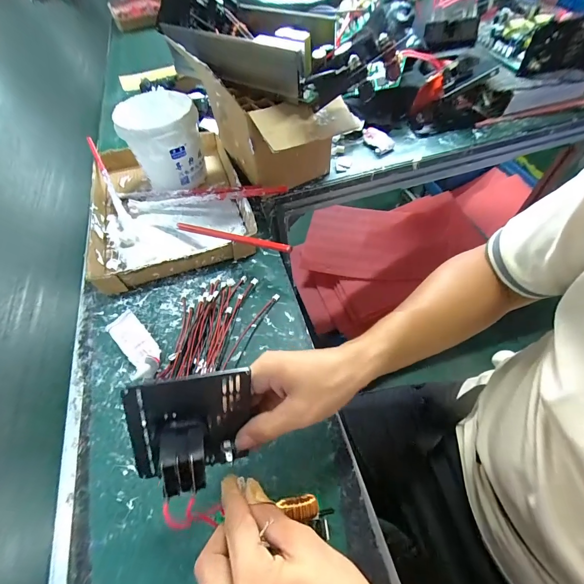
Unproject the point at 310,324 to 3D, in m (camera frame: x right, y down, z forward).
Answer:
(0.053, 0.096, 0.911)

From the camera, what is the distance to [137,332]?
39.0cm

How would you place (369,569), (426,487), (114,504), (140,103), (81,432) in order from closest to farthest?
(369,569) < (114,504) < (81,432) < (426,487) < (140,103)

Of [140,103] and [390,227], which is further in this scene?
[390,227]

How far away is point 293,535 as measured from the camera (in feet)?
0.69

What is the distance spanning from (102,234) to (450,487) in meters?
0.61

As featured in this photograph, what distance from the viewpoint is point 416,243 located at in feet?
3.19

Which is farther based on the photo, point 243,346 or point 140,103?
point 140,103

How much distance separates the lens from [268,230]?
49.2 cm

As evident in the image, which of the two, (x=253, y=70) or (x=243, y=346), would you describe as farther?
(x=253, y=70)

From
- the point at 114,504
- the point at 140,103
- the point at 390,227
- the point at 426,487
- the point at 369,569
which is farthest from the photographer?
the point at 390,227

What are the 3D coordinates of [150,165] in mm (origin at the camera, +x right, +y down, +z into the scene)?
(-239, -213, 524)

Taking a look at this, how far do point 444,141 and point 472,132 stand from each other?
0.06 meters

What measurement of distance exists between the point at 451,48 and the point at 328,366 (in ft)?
2.30

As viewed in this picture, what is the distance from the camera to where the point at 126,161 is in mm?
596

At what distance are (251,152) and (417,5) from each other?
0.45 m

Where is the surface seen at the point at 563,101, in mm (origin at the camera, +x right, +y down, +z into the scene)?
(511, -358, 586)

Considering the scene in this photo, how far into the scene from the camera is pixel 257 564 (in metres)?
0.18

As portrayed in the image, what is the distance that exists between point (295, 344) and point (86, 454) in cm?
24.8

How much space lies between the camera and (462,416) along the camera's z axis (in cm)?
42.6

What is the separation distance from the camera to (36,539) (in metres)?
0.32

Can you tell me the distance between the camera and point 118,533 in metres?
0.28

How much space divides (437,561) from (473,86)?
724mm
